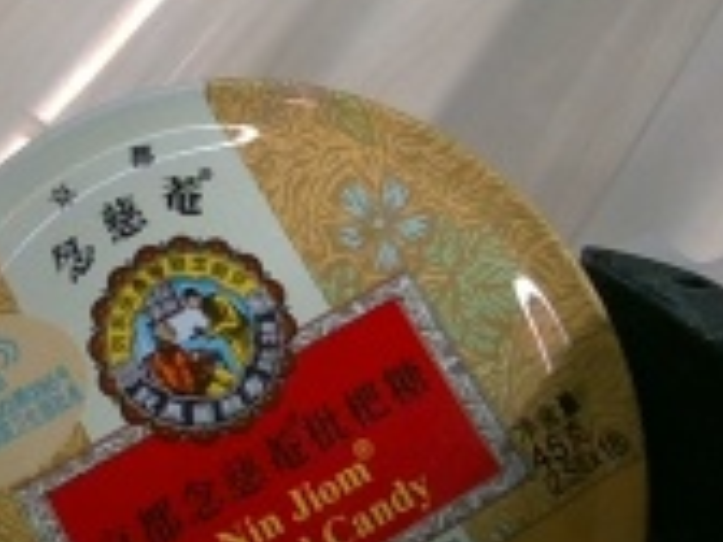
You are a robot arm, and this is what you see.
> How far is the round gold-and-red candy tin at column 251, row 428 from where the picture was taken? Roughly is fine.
3 inches
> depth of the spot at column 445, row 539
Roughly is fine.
3 inches
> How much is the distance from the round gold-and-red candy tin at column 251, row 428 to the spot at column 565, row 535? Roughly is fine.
1 inch
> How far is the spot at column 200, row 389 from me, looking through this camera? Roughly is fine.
3 inches
